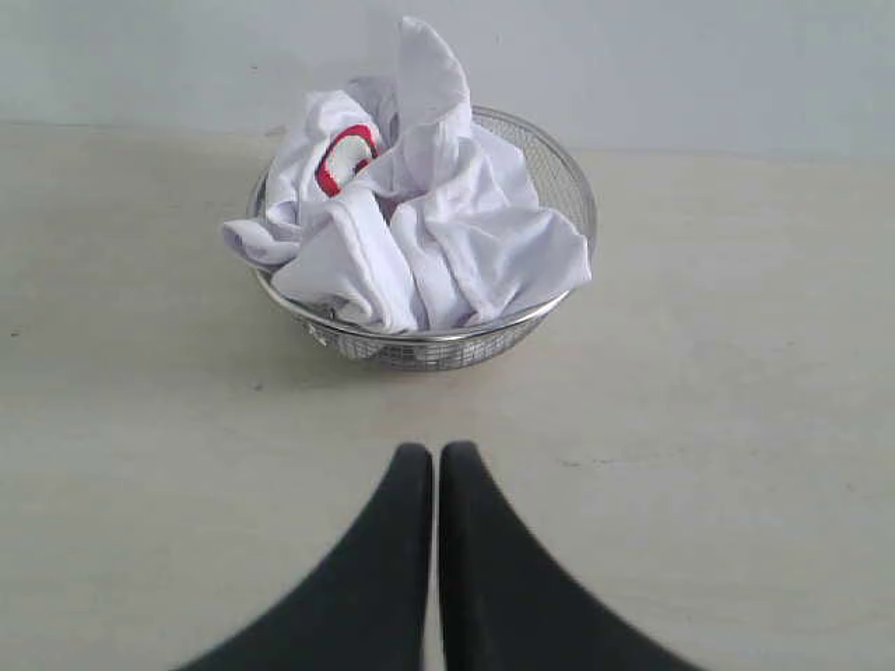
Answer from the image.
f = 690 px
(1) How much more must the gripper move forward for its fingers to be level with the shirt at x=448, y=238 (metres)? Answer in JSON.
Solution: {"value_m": 0.236}
